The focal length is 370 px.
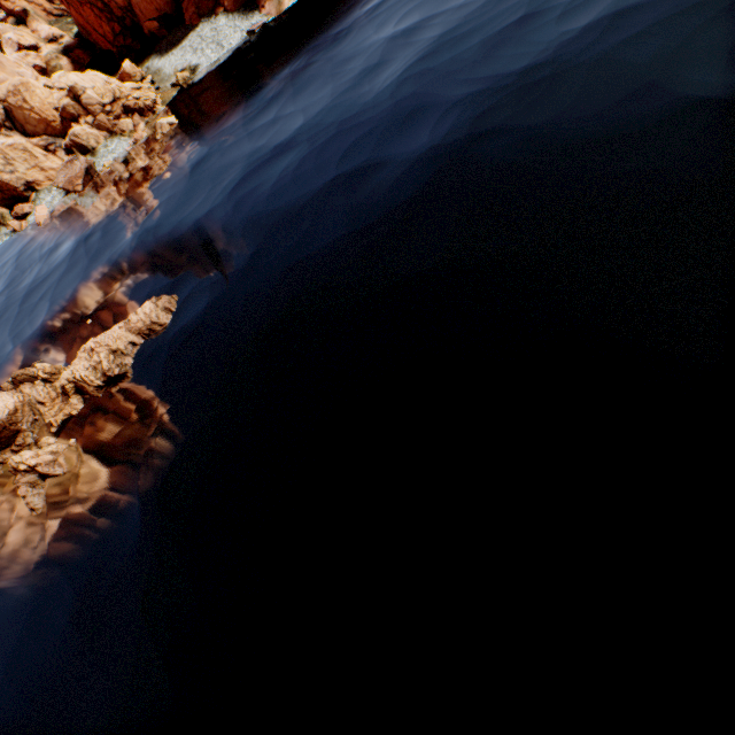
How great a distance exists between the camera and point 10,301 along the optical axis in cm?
2741

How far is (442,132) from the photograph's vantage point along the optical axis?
47.7ft

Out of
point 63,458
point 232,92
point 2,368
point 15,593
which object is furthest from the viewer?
point 232,92

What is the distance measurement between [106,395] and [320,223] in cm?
1135

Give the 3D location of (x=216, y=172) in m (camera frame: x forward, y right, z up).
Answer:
(23.08, -9.48, 12.22)

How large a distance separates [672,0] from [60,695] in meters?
28.0

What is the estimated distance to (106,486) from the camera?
12359mm

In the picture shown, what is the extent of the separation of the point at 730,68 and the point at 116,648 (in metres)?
22.4

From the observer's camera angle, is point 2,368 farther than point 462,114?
Yes

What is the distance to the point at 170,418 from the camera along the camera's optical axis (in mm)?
12750

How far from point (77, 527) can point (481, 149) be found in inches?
735

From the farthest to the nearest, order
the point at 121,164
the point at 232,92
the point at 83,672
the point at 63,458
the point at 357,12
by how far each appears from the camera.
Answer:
the point at 121,164
the point at 232,92
the point at 357,12
the point at 63,458
the point at 83,672

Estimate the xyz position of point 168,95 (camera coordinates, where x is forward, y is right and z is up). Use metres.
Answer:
(40.97, -22.21, 30.28)

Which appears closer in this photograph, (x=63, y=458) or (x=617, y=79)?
(x=617, y=79)

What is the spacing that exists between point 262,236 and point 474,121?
982 cm

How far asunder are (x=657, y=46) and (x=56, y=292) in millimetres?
32840

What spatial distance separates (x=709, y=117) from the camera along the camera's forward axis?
9703mm

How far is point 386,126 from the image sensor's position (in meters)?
16.8

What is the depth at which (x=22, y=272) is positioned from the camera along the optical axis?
3017cm

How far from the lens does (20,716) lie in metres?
9.28

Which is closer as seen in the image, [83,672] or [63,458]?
[83,672]

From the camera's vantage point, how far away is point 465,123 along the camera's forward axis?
46.6 ft

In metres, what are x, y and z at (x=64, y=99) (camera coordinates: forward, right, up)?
(37.81, -31.14, 27.59)
